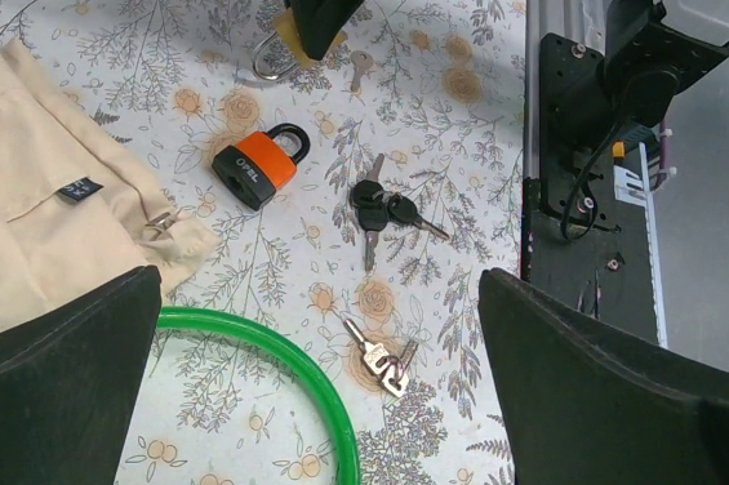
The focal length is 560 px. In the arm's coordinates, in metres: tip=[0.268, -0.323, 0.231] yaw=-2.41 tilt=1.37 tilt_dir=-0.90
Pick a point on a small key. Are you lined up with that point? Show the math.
Small key: pixel (376, 355)
Where the gripper would land if lowered straight down: (226, 400)
Offset right in the image ≈ 0.097 m
Offset up in the image ≈ 0.033 m
Image right, in the arm's axes = (cos(yaw), sin(yaw)) = (cos(-2.41), sin(-2.41)) = (-0.744, -0.668)
Image up, in the arm's axes = (-sin(yaw), cos(yaw)) = (0.668, -0.744)
Move = offset right * image right + offset up * image up = 0.097 * (-0.744, -0.668) + 0.033 * (0.668, -0.744) = (-0.050, -0.089) m
Target = tip + move = (0.268, -0.323) + (-0.050, -0.089) = (0.218, -0.412) m
Distance to move = sqrt((-0.050)^2 + (-0.089)^2) = 0.102 m
Lined up (within 0.02 m)? 0.102 >= 0.02, so no
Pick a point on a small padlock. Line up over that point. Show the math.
Small padlock: pixel (254, 165)
Where the gripper would land if lowered straight down: (226, 400)
Offset right in the image ≈ 0.003 m
Offset up in the image ≈ 0.147 m
Image right, in the arm's axes = (cos(yaw), sin(yaw)) = (cos(-2.41), sin(-2.41)) = (-0.744, -0.668)
Image up, in the arm's axes = (-sin(yaw), cos(yaw)) = (0.668, -0.744)
Move = offset right * image right + offset up * image up = 0.003 * (-0.744, -0.668) + 0.147 * (0.668, -0.744) = (0.096, -0.111) m
Target = tip + move = (0.268, -0.323) + (0.096, -0.111) = (0.364, -0.434) m
Distance to move = sqrt(0.096^2 + (-0.111)^2) = 0.147 m
Lined up to begin with (within 0.02 m)? 0.147 >= 0.02, so no
